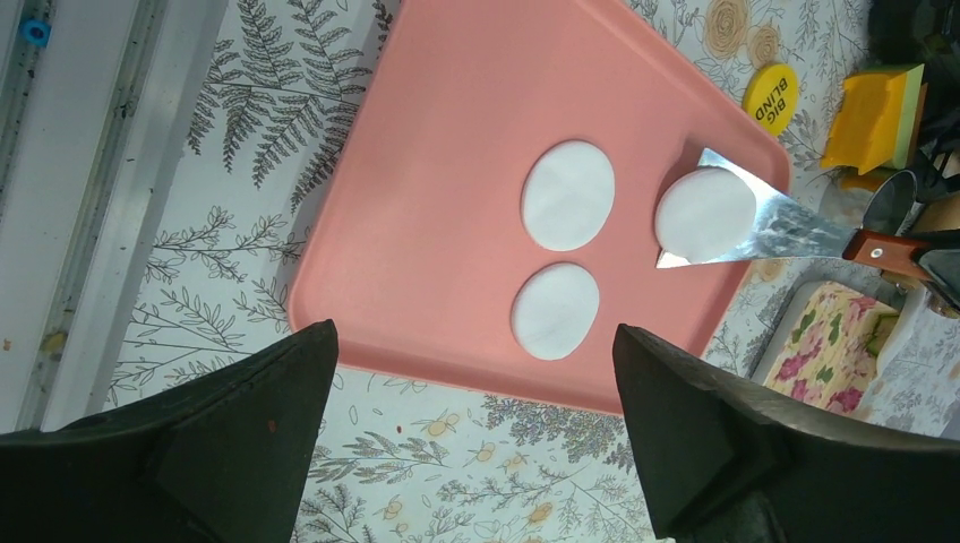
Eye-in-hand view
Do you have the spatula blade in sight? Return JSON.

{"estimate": true}

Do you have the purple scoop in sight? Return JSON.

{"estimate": false}

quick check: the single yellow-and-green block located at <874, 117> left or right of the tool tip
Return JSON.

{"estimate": "right"}

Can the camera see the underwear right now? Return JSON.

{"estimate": false}

